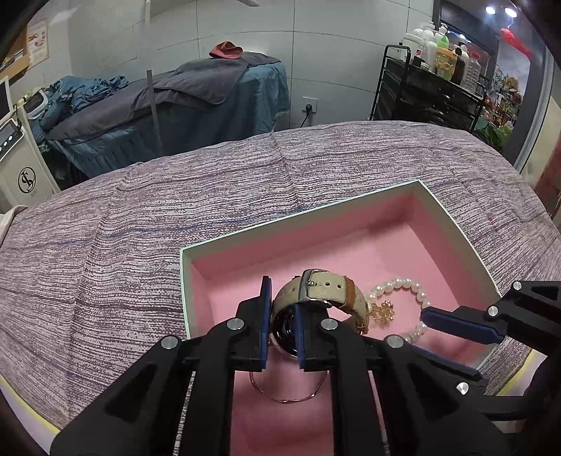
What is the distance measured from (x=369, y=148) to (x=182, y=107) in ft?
1.906

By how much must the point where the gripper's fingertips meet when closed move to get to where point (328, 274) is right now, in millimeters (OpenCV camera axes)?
(23, -12, -32)

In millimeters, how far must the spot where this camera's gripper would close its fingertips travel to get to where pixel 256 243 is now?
34

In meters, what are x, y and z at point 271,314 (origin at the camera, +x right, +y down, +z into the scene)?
(-0.004, 0.043, 0.101)

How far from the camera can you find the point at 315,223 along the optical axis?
15.5 centimetres

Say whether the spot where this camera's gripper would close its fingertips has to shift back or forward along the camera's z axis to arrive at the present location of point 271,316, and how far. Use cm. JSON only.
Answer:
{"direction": "back", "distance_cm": 3.0}

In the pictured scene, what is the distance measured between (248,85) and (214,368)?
0.737m

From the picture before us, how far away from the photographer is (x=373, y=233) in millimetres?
184

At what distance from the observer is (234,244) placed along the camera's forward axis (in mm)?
144

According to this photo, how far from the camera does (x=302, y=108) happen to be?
1.170 meters

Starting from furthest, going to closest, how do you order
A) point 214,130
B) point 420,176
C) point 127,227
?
point 214,130 → point 420,176 → point 127,227

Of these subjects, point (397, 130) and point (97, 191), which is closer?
point (97, 191)

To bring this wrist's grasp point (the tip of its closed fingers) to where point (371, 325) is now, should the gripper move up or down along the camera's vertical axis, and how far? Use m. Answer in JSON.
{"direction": "down", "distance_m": 0.038}

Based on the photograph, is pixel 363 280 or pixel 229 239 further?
pixel 363 280

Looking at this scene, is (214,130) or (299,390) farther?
(214,130)

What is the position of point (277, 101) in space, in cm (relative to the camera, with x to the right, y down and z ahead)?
(-1.0, -53.5, 81.4)

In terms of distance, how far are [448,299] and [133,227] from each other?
31.8cm

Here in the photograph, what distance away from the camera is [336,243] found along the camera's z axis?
0.180m

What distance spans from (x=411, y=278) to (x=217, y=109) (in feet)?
2.237

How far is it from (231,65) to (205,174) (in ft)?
1.815

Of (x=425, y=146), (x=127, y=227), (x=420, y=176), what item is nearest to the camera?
(x=127, y=227)

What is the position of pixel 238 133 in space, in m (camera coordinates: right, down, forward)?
(-0.148, -0.333, 0.714)

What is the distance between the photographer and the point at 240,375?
12.1 centimetres

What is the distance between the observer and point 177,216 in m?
0.211

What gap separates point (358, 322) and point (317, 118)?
132.4cm

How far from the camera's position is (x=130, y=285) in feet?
0.509

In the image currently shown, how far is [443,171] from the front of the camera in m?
0.231
